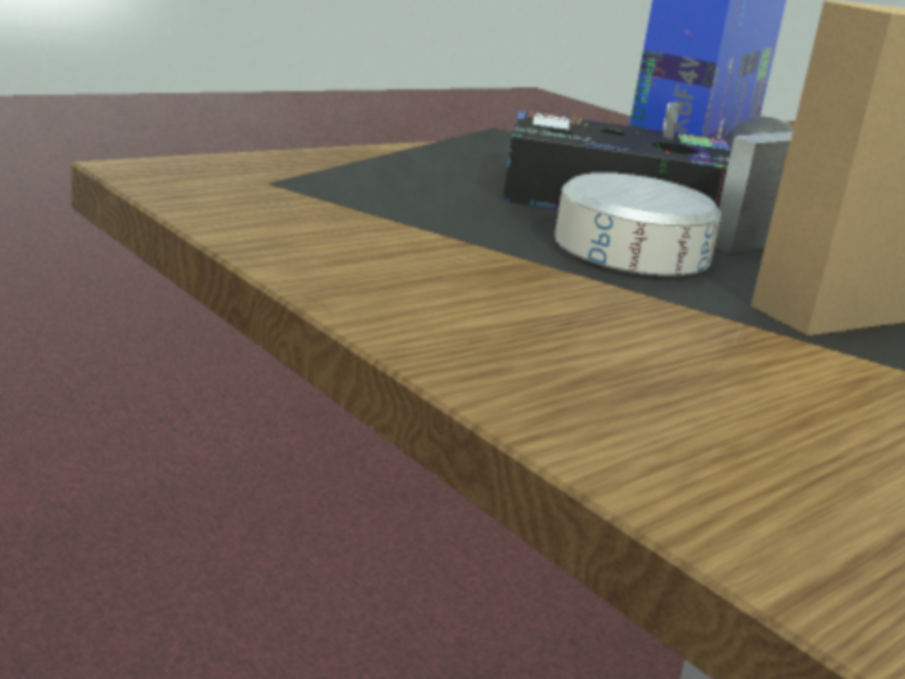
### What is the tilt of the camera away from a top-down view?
67°

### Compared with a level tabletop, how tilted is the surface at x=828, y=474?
0°

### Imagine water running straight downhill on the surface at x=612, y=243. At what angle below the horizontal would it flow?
90°

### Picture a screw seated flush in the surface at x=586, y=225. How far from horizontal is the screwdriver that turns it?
0°

